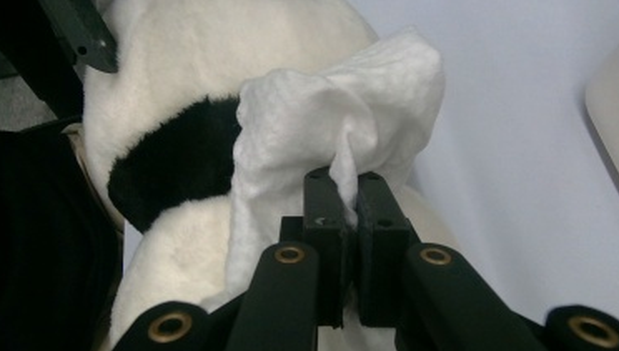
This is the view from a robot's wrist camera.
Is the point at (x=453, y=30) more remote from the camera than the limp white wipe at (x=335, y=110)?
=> yes
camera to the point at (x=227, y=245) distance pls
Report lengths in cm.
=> That's 10.3 centimeters.
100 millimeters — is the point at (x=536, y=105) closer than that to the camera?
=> no
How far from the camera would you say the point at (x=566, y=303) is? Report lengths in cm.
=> That's 19.8 centimeters.
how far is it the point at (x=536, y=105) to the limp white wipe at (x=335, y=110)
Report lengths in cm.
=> Close to 21.8 centimeters.
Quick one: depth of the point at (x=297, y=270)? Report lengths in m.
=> I'd estimate 0.065 meters.
